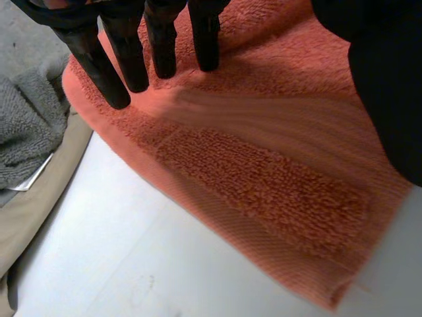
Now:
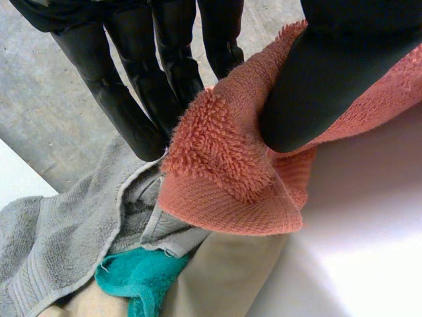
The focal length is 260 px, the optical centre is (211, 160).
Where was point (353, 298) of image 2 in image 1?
[85, 222]
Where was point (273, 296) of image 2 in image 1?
[43, 239]
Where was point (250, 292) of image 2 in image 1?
[17, 243]
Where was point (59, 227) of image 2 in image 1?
out of view
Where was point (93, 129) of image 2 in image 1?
out of view
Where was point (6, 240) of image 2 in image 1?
out of view
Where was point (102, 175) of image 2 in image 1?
out of view
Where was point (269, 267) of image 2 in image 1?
[39, 216]
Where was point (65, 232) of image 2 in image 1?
out of view
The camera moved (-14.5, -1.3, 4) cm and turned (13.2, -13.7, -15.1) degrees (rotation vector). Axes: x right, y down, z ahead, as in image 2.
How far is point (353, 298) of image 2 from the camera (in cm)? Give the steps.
Same point in image 1: (85, 222)
Lens distortion: small
Without the rotation = (85, 222) rotated by (-13.2, 13.7, 15.1) degrees = (130, 253)
Shift in x = 130 − 353 = -223 px
Pixels from centre = 130 − 211 = -81 px
Depth = (focal length × move right − pixels from centre × move ahead) / shift = (260 × (-14.5) − (-81) × 4) / (-223) = (-3770 − (-324)) / (-223) = -3446 / (-223) = 15.5 cm
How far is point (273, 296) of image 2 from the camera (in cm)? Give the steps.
Same point in image 1: (43, 239)
Lens distortion: small
Without the rotation = (43, 239) rotated by (-13.2, 13.7, 15.1) degrees = (90, 257)
Shift in x = 90 − 273 = -183 px
Pixels from centre = 90 − 211 = -121 px
Depth = (focal length × move right − pixels from centre × move ahead) / shift = (260 × (-14.5) − (-121) × 4) / (-183) = (-3770 − (-484)) / (-183) = -3286 / (-183) = 18.0 cm
